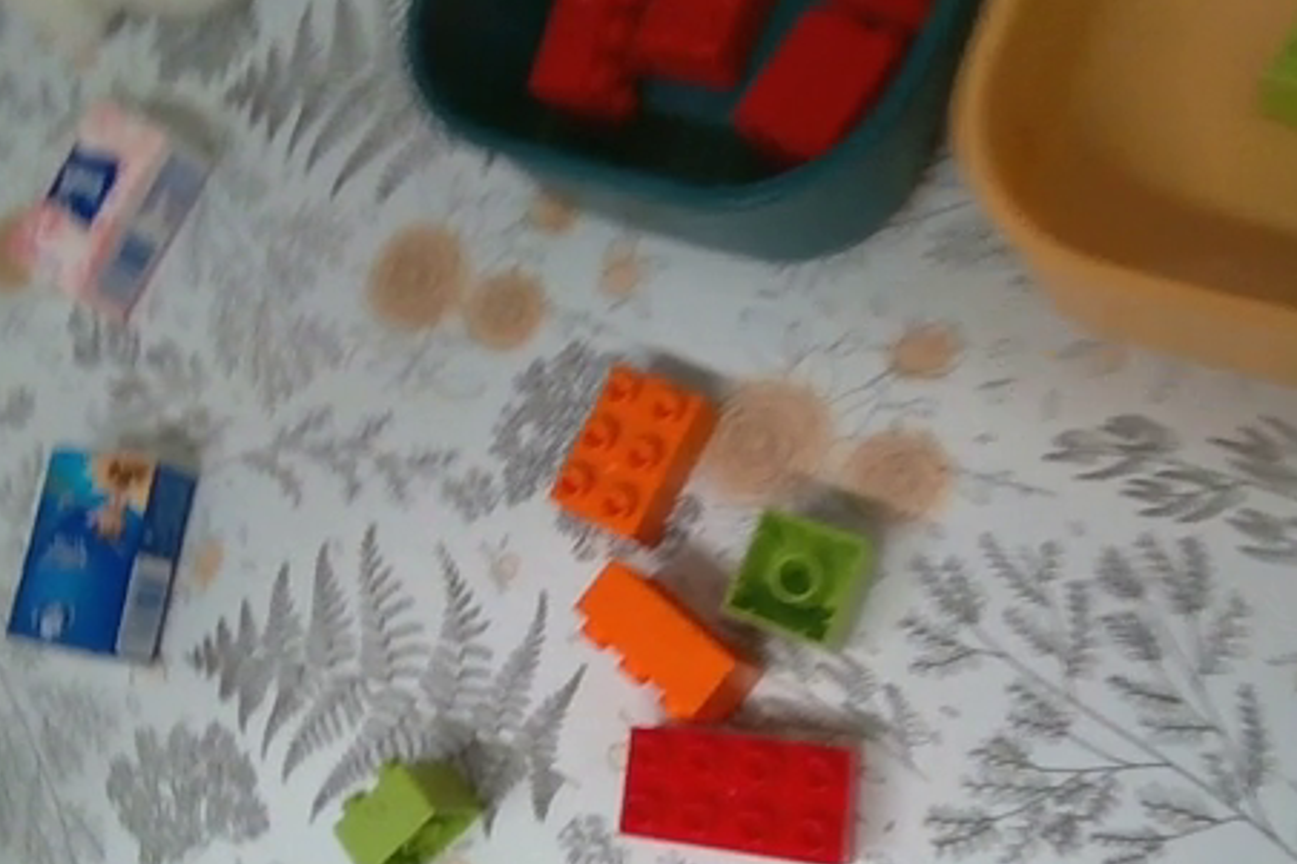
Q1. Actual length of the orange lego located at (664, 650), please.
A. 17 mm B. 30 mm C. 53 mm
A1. C

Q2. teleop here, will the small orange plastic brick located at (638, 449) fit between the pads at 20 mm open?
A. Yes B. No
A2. B

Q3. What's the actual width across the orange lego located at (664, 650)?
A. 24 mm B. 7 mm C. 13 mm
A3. A

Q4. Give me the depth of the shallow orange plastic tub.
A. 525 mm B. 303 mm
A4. B

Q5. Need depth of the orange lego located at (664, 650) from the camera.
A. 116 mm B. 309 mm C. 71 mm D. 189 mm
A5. B

